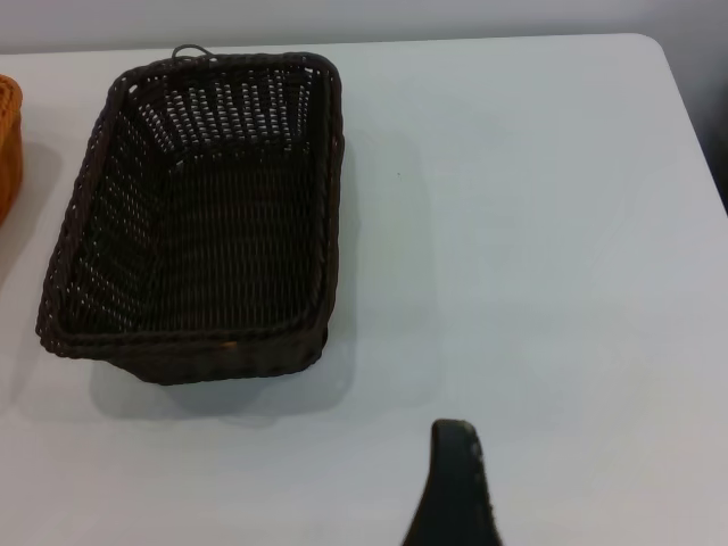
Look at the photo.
**Question:** Is the black basket at (x=206, y=341) more than 9 inches from where the picture was taken? Yes or no?
**Answer:** yes

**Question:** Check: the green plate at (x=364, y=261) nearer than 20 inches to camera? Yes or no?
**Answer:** This photo doesn't show any green plate.

**Question:** Tell me the distance from the viewpoint to the spot at (x=36, y=77). Tell me briefly.
**Answer:** Around 27.4 inches.

**Question:** Taking 11 inches as the threshold, is the spot at (x=234, y=408) beyond it from the camera? Yes or no?
**Answer:** yes

